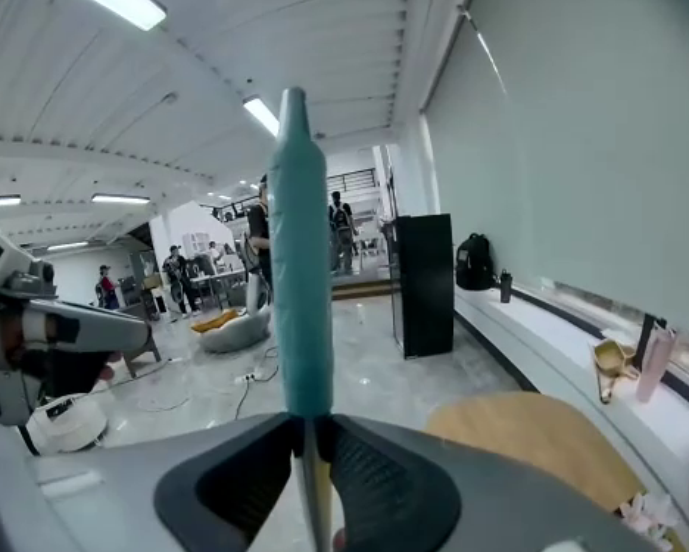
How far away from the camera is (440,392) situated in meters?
1.215

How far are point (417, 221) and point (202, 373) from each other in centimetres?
225.9

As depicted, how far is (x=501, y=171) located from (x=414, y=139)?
5.836 ft

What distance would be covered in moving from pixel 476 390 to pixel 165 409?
2.199 m

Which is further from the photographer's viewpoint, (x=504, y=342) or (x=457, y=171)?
(x=457, y=171)

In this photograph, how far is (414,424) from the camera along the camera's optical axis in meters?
0.995

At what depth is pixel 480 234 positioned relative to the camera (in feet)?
6.464

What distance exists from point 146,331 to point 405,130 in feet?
12.926

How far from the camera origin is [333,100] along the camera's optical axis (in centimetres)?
270.1

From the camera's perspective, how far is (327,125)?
3.370 m

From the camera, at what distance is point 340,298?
393.4 centimetres

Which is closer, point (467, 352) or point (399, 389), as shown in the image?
point (399, 389)

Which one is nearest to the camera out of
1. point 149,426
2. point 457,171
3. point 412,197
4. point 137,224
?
point 149,426

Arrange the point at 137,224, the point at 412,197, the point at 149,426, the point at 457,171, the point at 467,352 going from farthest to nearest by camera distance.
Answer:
1. the point at 137,224
2. the point at 412,197
3. the point at 457,171
4. the point at 467,352
5. the point at 149,426

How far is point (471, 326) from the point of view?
1910mm

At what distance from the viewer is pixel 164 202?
426.4 centimetres

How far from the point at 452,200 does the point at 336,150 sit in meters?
2.398

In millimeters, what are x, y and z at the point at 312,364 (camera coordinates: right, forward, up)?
(-13, 89, -38)

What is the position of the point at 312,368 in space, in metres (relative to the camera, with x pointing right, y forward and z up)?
(-0.013, 0.089, -0.040)

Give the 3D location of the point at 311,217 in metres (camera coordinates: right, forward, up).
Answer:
(-0.014, 0.093, 0.025)

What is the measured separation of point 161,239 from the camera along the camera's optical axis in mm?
4587

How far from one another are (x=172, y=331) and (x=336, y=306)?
2976 millimetres
